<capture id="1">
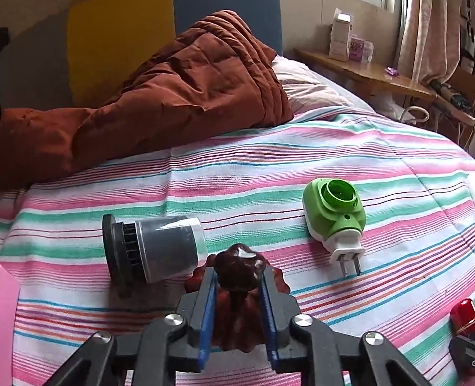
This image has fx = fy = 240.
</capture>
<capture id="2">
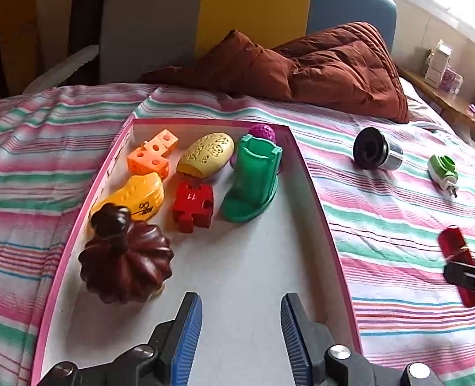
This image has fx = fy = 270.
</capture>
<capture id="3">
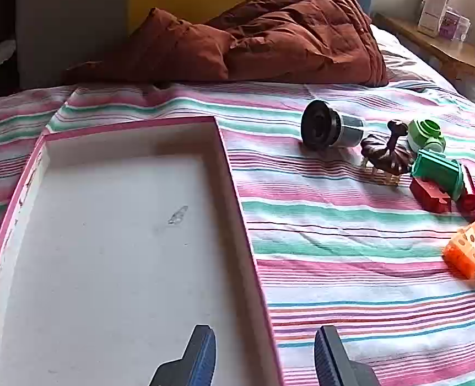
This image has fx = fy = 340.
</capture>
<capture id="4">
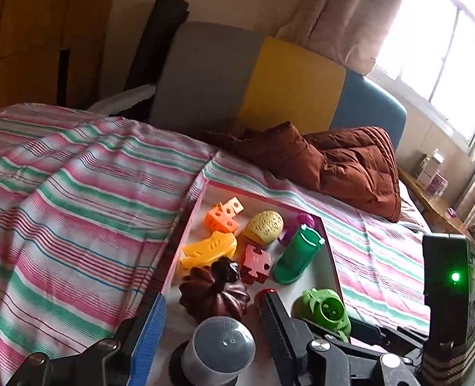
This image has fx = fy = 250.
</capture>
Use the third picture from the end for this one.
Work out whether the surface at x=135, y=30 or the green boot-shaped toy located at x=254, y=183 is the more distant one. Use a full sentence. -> Of the surface at x=135, y=30 and the green boot-shaped toy located at x=254, y=183, the one farther from the camera is the surface at x=135, y=30.
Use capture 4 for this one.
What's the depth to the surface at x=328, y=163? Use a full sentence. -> The depth of the surface at x=328, y=163 is 60.3cm.
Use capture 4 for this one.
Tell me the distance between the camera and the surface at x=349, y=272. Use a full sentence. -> Seen from the camera, the surface at x=349, y=272 lies at a depth of 34.5cm.
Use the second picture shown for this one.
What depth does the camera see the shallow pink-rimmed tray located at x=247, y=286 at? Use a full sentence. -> The shallow pink-rimmed tray located at x=247, y=286 appears at a camera distance of 18.5cm.
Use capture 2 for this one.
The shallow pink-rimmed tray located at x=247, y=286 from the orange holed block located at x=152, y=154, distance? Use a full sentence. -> The vector from the shallow pink-rimmed tray located at x=247, y=286 to the orange holed block located at x=152, y=154 has a length of 15.5cm.
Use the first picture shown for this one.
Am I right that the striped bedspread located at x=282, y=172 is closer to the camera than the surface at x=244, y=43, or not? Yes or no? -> yes
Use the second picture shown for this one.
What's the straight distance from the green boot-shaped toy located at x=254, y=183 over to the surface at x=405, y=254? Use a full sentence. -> Measured point to point, the green boot-shaped toy located at x=254, y=183 and the surface at x=405, y=254 are 17.1cm apart.
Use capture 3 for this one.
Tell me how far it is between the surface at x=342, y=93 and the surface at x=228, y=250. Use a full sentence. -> The actual distance between the surface at x=342, y=93 and the surface at x=228, y=250 is close to 35.8cm.
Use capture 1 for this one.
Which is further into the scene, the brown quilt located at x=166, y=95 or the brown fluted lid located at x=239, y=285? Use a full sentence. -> Between the brown quilt located at x=166, y=95 and the brown fluted lid located at x=239, y=285, the object deeper in the scene is the brown quilt.
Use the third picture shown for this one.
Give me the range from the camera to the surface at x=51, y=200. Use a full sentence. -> Along the camera's viewing axis, the surface at x=51, y=200 is 28.2cm out.
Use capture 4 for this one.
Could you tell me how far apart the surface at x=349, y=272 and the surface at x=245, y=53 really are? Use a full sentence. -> The distance separating the surface at x=349, y=272 and the surface at x=245, y=53 is roughly 93.0cm.
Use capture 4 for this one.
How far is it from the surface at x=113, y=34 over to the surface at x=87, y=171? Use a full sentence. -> Measured in 3D, the distance from the surface at x=113, y=34 to the surface at x=87, y=171 is 127.5cm.
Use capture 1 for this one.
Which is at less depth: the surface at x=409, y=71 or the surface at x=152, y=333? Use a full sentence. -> Comparing the surface at x=409, y=71 and the surface at x=152, y=333, the smaller distance from the camera belongs to the surface at x=152, y=333.
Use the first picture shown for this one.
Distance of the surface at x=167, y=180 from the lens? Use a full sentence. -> The distance from the camera to the surface at x=167, y=180 is 24.2cm.
